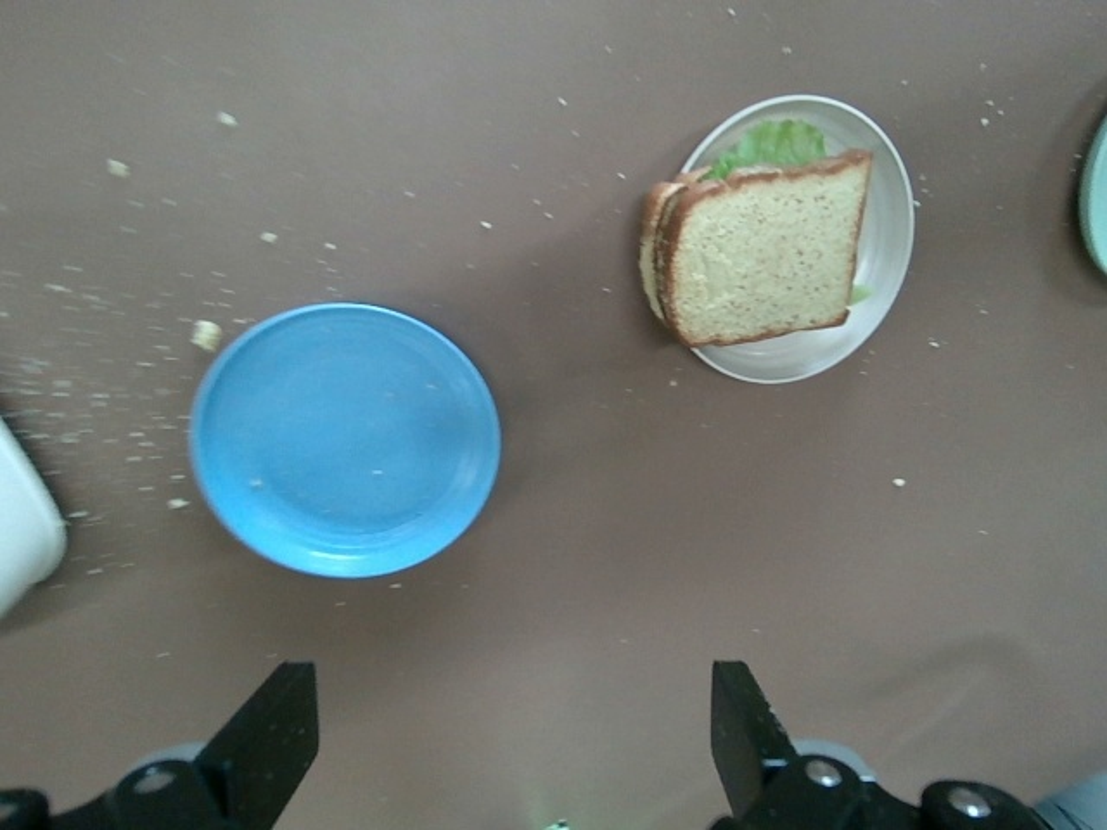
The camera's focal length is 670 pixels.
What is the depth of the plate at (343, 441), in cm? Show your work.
Physical span ≈ 20.0 cm
Opposite edges: (191, 440), (499, 440)
Apparent span = 499 − 191 = 308 px
Distance = focal length × physical span ÷ apparent span = 670 × 20.0 ÷ 308 = 43.5 cm
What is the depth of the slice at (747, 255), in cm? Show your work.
Physical span ≈ 13.7 cm
Opposite edges: (654, 272), (857, 236)
Apparent span = √((857 − 654)² + (272 − 236)²) = 206 px
Distance = focal length × physical span ÷ apparent span = 670 × 13.7 ÷ 206 = 44.6 cm
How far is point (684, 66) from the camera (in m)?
0.44
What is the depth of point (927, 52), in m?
0.47
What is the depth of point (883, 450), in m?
0.58
